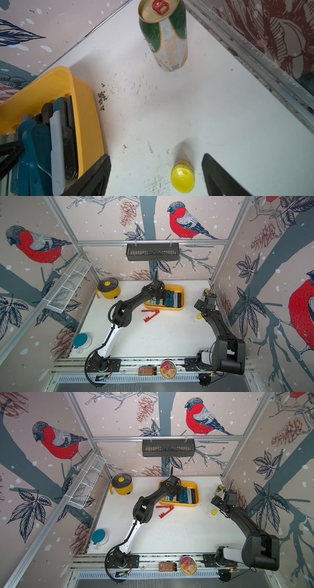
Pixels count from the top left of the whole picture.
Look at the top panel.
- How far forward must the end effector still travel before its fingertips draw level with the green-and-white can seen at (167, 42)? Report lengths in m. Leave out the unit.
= 0.106
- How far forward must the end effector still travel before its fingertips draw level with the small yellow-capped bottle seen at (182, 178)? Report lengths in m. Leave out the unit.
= 0.027
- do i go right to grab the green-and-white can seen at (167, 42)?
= yep
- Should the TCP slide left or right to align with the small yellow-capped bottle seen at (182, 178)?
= right
